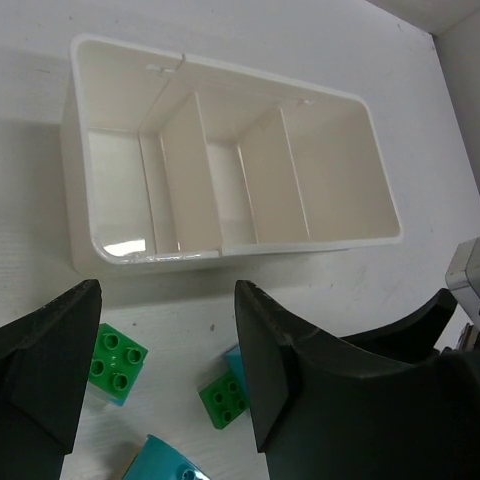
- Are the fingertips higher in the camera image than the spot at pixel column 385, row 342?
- Yes.
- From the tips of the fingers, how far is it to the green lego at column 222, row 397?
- Measured at the fingertips, my distance to the green lego at column 222, row 397 is 19.4 cm.
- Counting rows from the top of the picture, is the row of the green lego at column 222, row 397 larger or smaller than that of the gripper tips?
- The row number is larger for the green lego at column 222, row 397.
